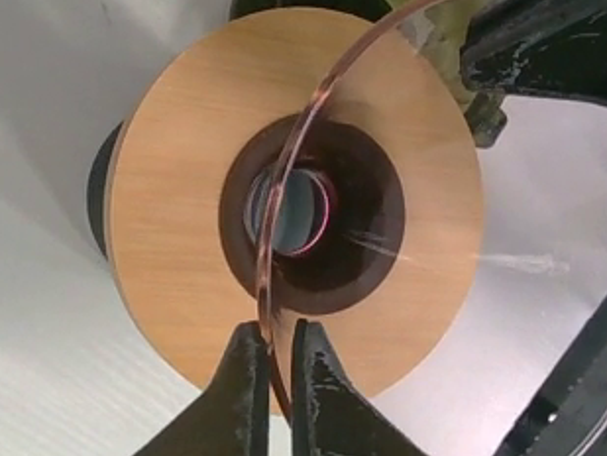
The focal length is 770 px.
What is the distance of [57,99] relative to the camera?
0.33 meters

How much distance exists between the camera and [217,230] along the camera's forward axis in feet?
0.70

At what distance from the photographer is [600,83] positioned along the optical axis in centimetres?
16.6

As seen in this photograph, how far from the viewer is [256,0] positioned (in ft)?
1.17

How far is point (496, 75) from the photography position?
171mm

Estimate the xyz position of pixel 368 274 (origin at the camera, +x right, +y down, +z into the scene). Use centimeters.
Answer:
(1.9, 1.4, 22.8)

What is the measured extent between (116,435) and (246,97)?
0.20 metres

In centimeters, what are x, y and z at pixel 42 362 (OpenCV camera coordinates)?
(-11.4, 5.9, 33.2)

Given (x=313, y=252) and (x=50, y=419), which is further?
(x=50, y=419)

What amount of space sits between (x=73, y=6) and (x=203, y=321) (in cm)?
18.0

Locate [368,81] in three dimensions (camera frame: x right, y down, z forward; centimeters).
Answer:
(1.6, -3.7, 19.7)

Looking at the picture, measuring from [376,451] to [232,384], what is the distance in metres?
0.03

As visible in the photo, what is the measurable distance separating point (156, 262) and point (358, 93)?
2.76 inches

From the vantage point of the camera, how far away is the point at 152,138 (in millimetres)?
204

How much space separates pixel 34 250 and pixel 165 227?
0.14m

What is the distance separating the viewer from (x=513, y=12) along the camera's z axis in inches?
6.39

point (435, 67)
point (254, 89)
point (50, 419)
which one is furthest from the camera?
point (50, 419)

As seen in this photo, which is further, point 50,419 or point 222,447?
point 50,419

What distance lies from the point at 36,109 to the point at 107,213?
0.14 metres

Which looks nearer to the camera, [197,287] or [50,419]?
[197,287]

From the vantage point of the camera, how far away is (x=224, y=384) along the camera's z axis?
108mm

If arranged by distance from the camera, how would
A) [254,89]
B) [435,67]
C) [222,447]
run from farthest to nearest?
1. [254,89]
2. [435,67]
3. [222,447]

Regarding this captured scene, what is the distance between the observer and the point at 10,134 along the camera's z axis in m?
0.32
